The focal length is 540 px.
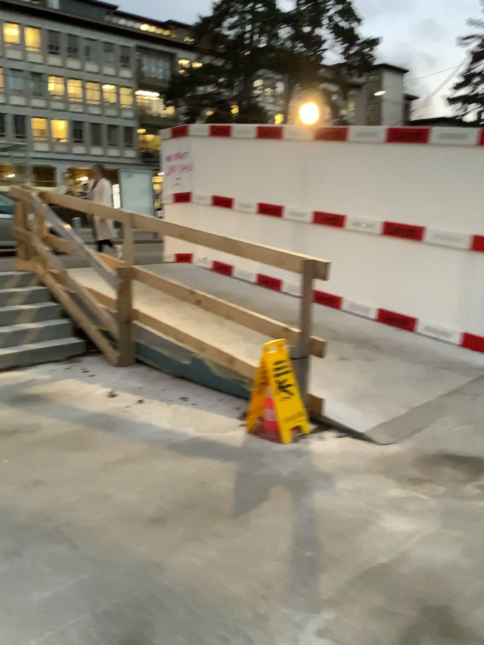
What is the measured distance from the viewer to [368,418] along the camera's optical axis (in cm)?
364

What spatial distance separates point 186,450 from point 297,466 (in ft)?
2.30

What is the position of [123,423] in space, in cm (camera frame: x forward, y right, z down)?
(380, -83, 77)

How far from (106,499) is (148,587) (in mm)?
737

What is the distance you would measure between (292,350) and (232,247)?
1.01m

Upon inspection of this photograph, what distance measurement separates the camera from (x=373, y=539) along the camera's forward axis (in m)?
2.36

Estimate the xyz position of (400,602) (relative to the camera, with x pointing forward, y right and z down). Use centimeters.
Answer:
(199, 59, 107)

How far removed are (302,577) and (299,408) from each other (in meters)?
1.43

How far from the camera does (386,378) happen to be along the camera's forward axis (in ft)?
14.3

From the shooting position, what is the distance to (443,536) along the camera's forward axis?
2.38m

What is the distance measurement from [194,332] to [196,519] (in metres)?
2.43

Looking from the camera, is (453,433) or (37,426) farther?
(37,426)

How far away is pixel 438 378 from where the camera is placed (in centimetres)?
441

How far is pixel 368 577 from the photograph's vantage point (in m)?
2.12

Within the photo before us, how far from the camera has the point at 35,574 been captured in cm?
215

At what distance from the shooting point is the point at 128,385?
4.72 metres

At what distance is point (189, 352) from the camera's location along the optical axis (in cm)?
488

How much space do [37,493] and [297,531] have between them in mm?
1366

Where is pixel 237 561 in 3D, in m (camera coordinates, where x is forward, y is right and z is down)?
(2.21, -0.02, 1.02)
